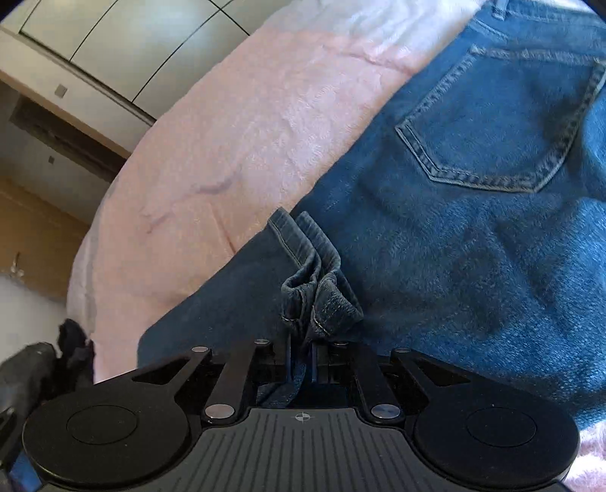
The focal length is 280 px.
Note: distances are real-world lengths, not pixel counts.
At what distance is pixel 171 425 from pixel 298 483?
3.0cm

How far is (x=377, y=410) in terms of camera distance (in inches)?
2.29

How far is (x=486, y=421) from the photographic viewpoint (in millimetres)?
47

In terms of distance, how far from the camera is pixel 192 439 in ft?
0.157

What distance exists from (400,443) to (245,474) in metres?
0.031

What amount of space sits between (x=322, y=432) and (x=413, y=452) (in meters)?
0.020

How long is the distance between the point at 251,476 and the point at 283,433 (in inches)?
0.54

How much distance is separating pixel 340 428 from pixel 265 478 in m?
0.021

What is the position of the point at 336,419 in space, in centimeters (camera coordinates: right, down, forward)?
(0.7, 3.5, 5.7)

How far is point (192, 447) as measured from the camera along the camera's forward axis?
1.80 inches

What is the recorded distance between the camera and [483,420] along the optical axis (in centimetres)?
4.8

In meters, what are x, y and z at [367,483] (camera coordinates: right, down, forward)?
(0.011, 0.039, 0.038)

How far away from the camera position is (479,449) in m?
0.040

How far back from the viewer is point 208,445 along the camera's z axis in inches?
1.80

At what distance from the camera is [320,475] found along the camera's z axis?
4.0 cm

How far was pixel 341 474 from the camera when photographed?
41 mm

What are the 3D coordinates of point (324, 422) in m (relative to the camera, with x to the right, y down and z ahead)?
(0.004, 0.035, 0.056)

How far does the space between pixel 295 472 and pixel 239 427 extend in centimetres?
1.7
